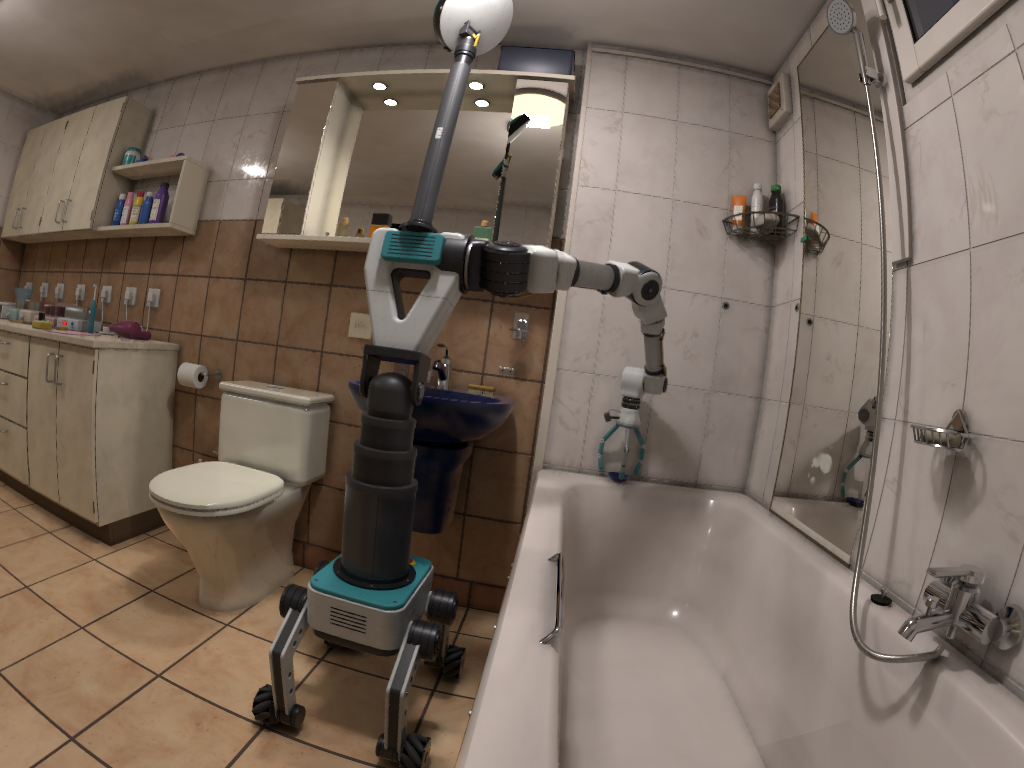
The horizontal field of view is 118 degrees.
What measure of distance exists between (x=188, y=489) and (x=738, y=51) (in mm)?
2326

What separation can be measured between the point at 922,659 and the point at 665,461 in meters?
1.135

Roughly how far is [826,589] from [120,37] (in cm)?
315.3

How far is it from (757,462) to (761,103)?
1.320m

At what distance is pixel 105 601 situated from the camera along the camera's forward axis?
44.13 inches

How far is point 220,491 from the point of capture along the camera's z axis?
4.126 feet

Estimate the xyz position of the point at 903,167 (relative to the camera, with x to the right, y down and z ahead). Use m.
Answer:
(0.823, -0.455, 0.748)

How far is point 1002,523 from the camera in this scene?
1.483 feet

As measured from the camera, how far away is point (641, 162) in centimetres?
156.2

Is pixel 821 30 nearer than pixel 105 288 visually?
Yes

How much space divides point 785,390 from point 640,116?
106.0 cm

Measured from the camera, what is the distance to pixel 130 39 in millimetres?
1384

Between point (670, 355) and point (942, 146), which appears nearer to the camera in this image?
point (942, 146)

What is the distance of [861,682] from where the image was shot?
1.934ft

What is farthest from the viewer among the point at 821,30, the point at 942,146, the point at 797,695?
the point at 821,30

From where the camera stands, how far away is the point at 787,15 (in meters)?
1.118

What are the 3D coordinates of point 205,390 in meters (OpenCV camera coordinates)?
(-1.286, 0.027, 1.817)

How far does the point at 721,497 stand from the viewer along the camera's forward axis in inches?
57.61

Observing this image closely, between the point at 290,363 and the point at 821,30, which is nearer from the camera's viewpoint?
the point at 821,30

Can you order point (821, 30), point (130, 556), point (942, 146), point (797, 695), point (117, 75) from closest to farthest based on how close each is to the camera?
point (942, 146) < point (797, 695) < point (821, 30) < point (130, 556) < point (117, 75)

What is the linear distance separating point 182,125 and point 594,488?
244.8 cm

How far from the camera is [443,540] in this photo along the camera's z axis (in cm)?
172.8

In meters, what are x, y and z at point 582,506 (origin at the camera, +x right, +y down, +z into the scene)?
(0.215, 0.374, 1.476)
